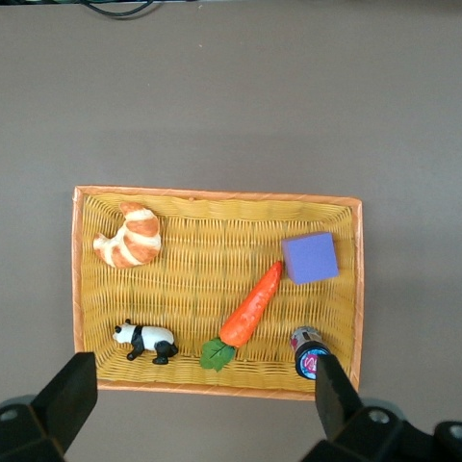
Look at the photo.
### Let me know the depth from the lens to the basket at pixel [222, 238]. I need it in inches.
roughly 22.3 inches

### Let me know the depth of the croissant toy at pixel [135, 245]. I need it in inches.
roughly 20.5 inches

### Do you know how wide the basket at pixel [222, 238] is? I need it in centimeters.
roughly 27.8 centimeters

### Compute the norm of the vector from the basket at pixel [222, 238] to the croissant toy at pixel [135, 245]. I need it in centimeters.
roughly 13.0 centimeters

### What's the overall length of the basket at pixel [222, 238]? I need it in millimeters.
roughly 395 millimeters

